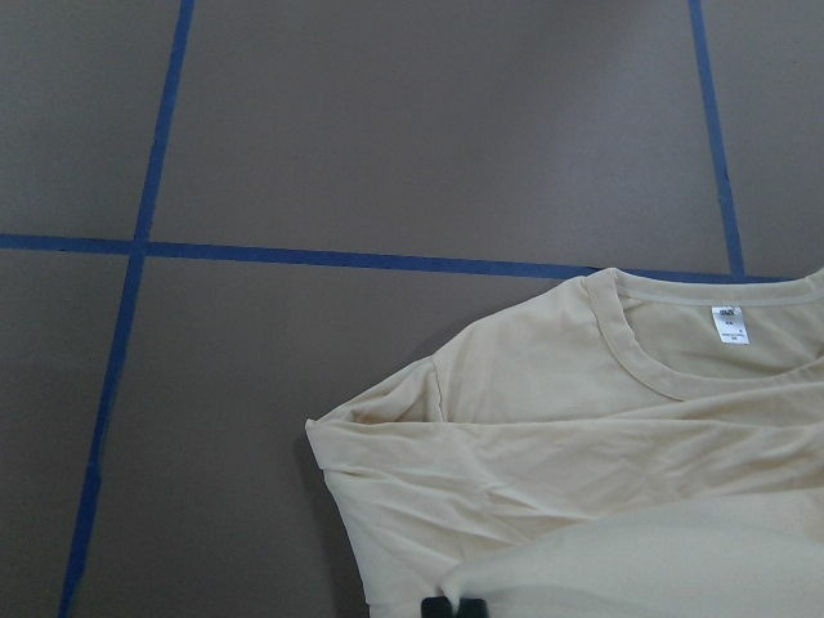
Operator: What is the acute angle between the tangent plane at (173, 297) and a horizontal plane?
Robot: 0°
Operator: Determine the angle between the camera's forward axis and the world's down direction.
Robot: 18°
